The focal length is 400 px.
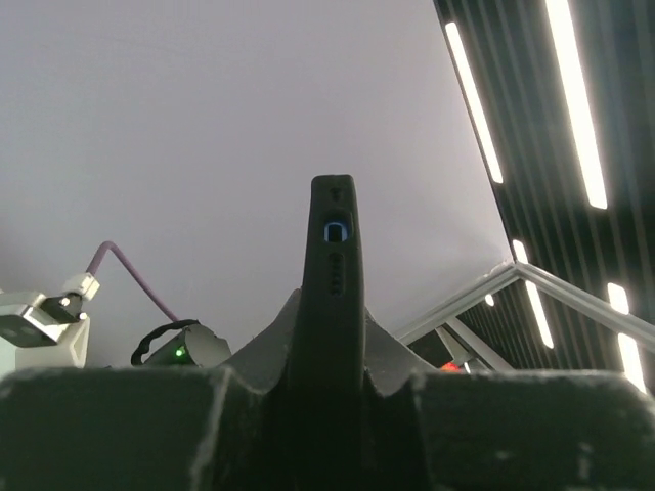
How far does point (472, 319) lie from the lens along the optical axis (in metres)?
5.110

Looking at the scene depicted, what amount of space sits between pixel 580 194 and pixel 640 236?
0.385 meters

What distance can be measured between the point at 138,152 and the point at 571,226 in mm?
2593

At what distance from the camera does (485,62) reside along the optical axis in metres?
2.518

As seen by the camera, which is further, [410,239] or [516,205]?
[516,205]

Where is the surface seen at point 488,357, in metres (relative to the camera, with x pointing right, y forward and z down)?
(1.861, 4.698, 1.285)

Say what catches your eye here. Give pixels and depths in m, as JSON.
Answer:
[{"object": "case", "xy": [334, 297], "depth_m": 0.085}]

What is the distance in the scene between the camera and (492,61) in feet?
8.046

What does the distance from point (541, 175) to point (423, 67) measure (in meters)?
2.088

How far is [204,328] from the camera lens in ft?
1.266

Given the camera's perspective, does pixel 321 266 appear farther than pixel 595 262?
No

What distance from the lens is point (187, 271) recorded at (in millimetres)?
814

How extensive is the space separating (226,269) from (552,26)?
204.2cm

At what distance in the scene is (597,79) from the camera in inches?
72.91

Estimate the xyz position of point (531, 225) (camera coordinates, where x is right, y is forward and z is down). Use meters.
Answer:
(1.461, 2.896, -0.169)

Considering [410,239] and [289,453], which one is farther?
[410,239]

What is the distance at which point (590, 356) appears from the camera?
3.156m

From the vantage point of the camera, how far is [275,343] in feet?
0.301
